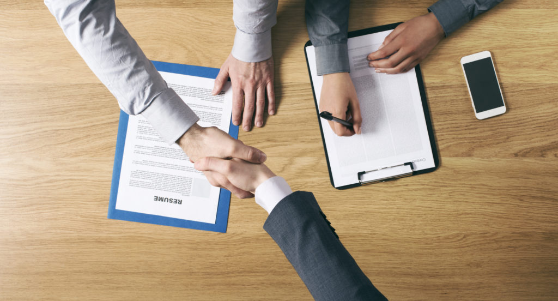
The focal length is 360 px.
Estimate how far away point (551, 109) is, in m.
0.74
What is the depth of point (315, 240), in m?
0.54
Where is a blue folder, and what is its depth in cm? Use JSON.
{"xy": [118, 164], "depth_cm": 74.0}
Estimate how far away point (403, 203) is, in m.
0.73
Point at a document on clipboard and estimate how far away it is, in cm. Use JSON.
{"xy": [381, 119], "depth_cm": 73.4}
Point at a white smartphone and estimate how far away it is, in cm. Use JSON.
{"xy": [483, 85], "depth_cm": 74.1}
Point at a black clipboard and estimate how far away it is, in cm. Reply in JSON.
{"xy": [426, 115], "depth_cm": 73.4}
